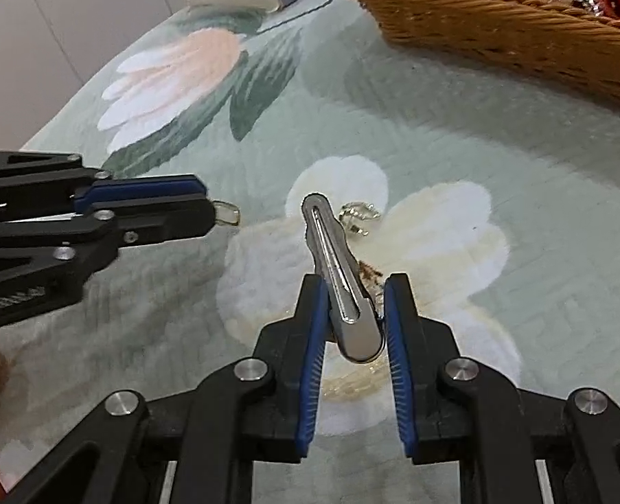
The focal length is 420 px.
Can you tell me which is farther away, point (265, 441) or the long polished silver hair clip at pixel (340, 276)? The long polished silver hair clip at pixel (340, 276) lies farther out.
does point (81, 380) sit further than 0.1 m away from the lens yes
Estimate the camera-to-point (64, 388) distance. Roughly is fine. Its depth is about 0.19 m.
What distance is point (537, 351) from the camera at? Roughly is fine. 0.14 m.
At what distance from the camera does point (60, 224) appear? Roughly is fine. Maybe 0.14 m.
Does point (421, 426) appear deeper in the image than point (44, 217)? no
